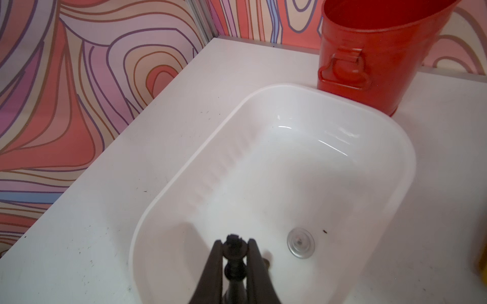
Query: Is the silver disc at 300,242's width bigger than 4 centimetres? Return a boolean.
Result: false
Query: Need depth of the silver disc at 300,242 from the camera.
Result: 17.4 centimetres
